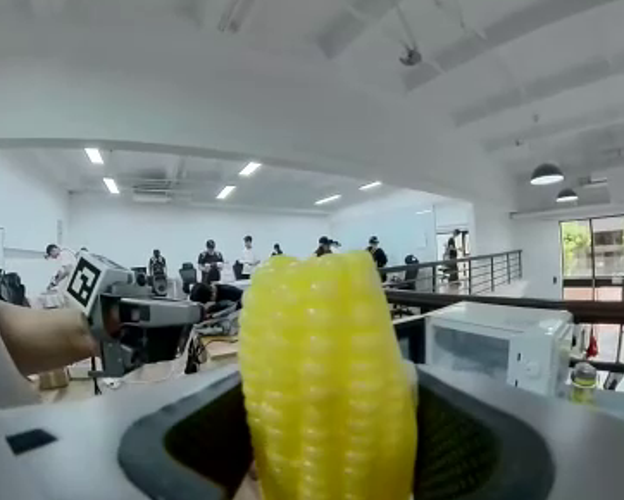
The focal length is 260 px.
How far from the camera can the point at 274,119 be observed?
2388 millimetres

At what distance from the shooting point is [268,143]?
233.9cm

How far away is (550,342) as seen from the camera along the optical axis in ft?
1.47

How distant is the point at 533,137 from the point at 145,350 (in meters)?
5.97

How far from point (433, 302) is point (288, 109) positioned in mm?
2315

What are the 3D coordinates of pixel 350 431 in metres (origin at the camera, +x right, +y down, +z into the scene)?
(0.011, 0.058, 0.074)

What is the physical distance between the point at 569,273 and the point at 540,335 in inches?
291.34

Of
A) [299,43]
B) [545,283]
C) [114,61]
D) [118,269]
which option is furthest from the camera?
[545,283]

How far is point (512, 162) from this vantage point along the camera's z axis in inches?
186.42

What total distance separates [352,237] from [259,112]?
170.67 inches

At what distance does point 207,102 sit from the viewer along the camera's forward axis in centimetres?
205.3

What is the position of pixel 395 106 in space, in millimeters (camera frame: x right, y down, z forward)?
(1181, -2069, 3296)

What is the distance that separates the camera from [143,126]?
1.78 m

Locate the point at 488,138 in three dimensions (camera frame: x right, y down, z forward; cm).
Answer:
(342.5, -214.5, 413.7)

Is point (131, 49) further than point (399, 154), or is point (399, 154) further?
point (399, 154)

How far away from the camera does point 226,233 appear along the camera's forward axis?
236.96 inches

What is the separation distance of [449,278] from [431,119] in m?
2.75

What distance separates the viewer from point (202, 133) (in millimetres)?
2022

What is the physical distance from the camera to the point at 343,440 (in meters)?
0.07

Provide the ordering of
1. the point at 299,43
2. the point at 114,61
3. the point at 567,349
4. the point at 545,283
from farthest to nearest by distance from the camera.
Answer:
the point at 545,283, the point at 299,43, the point at 114,61, the point at 567,349

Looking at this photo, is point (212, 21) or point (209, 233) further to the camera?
point (209, 233)

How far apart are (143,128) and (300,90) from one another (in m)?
1.64

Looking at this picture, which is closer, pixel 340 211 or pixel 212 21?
pixel 212 21
